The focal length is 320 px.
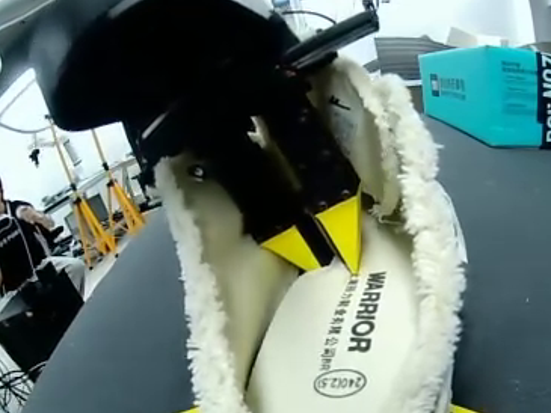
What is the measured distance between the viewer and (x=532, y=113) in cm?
31.8

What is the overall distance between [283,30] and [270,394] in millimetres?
128

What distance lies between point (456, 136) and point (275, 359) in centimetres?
47.2

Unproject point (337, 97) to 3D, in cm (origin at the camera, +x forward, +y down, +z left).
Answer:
(12.9, -4.8, -2.4)

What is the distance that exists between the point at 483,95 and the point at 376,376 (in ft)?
1.400

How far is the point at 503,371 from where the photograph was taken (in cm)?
9.0

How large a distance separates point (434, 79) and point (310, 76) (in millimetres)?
539

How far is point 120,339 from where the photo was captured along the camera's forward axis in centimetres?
18.5

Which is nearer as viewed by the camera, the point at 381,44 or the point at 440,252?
the point at 440,252

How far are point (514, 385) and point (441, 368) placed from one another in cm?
6.4

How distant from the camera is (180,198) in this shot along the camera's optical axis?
12.4 centimetres

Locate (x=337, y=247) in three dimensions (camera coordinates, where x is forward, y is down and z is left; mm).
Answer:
(135, 18, -27)

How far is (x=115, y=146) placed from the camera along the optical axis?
3.172 meters

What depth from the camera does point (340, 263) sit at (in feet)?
0.461

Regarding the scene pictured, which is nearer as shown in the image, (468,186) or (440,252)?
(440,252)

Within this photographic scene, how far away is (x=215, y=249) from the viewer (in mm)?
120

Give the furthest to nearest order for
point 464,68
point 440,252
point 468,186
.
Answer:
point 464,68 > point 468,186 > point 440,252

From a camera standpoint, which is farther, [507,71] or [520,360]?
[507,71]

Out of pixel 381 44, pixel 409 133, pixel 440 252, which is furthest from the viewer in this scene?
pixel 381 44

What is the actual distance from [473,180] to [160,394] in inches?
12.29

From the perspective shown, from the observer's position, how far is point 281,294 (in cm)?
13.7

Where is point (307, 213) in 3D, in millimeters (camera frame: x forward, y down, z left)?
(140, 3, -14)

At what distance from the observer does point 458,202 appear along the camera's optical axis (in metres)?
0.232
